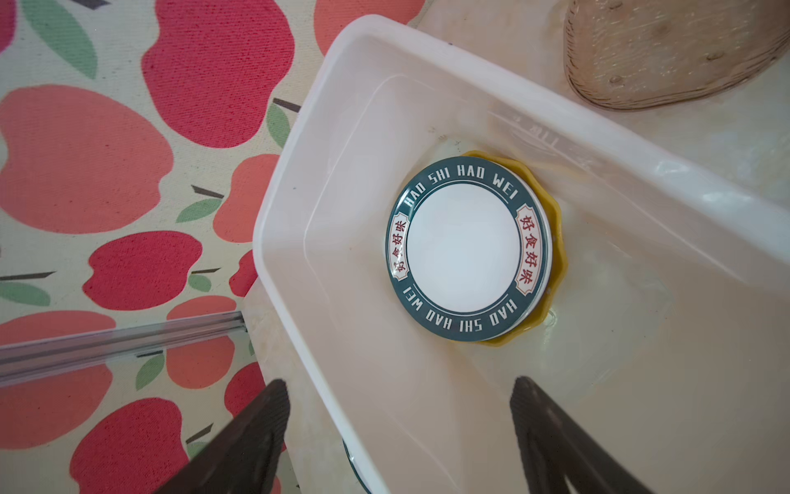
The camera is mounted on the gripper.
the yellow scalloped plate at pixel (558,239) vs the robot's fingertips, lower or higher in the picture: higher
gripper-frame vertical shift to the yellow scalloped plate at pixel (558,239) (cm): down 2.7
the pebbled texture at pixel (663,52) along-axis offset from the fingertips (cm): 21.9
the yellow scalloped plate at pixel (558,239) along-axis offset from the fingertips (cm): 15.8
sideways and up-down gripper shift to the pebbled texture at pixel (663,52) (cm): right 23.4; up 11.3
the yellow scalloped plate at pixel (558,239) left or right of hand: right
